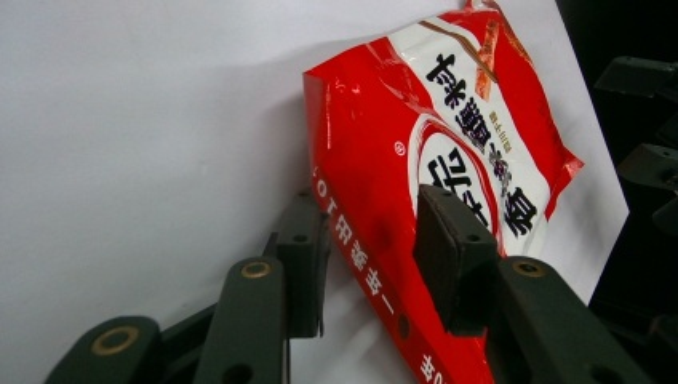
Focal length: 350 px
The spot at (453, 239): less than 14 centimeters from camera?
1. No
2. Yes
2.
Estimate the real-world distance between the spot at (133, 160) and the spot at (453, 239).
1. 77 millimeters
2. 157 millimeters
1.
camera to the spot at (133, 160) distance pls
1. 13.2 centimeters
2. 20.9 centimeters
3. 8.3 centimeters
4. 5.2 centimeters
3.
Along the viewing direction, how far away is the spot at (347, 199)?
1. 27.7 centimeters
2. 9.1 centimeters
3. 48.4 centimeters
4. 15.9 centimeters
2.
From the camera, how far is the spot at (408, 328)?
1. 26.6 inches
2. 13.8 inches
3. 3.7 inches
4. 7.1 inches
3.
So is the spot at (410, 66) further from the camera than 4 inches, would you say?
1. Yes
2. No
1.
